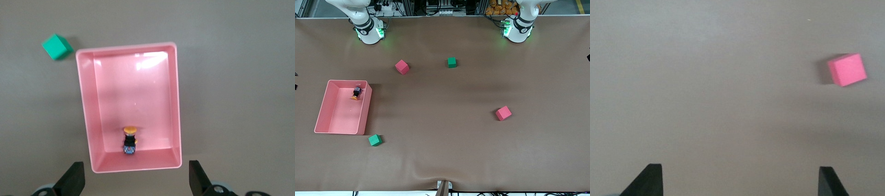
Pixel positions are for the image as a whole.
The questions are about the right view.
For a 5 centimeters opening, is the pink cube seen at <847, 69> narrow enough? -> no
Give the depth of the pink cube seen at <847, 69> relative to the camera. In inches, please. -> Roughly 23.5 inches from the viewpoint.
